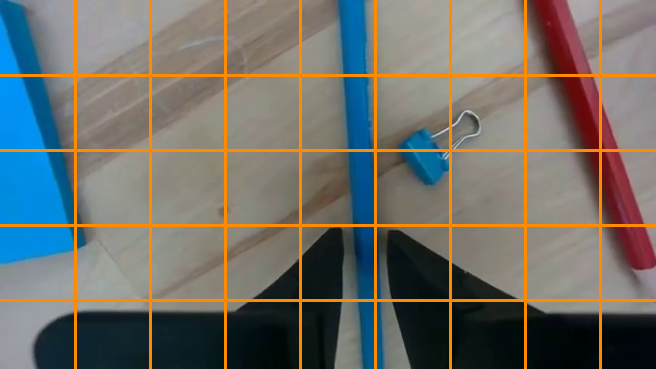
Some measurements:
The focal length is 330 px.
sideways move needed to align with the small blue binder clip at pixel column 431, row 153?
Right: 19 mm.
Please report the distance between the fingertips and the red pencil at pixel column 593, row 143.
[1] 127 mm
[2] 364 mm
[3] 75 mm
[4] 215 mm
[3] 75 mm
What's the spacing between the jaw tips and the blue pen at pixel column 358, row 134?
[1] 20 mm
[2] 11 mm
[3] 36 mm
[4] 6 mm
[3] 36 mm
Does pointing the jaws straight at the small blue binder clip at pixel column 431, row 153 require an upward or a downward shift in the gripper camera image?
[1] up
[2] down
[1] up
